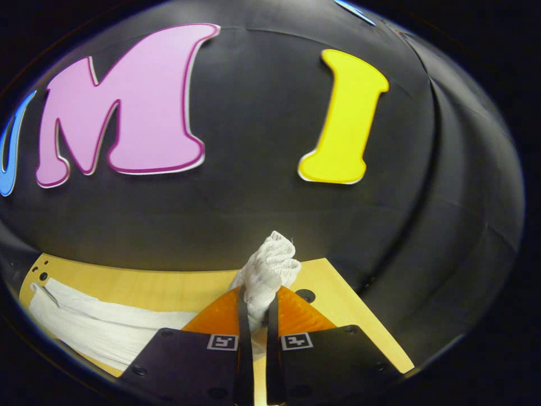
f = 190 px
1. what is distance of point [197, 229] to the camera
about 16.3 inches
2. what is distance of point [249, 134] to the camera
about 13.1 inches
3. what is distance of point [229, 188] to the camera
about 15.0 inches
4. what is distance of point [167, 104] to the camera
about 9.2 inches
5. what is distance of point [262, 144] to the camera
about 13.9 inches
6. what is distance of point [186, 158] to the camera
about 11.9 inches
